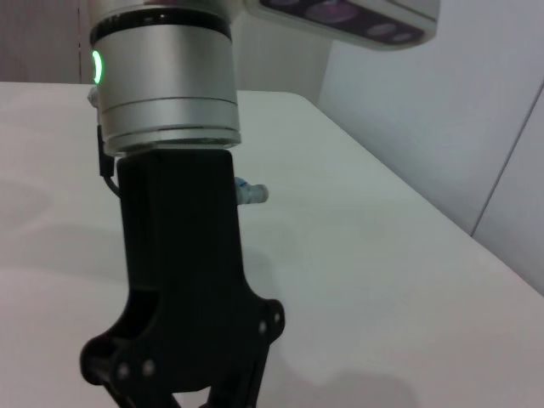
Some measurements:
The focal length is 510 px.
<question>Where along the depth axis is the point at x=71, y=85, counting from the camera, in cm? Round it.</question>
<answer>67cm</answer>
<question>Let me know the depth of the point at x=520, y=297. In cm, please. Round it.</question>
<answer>48cm</answer>
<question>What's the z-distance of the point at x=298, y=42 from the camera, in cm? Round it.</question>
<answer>107cm</answer>
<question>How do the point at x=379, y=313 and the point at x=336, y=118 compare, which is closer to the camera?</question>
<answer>the point at x=379, y=313</answer>
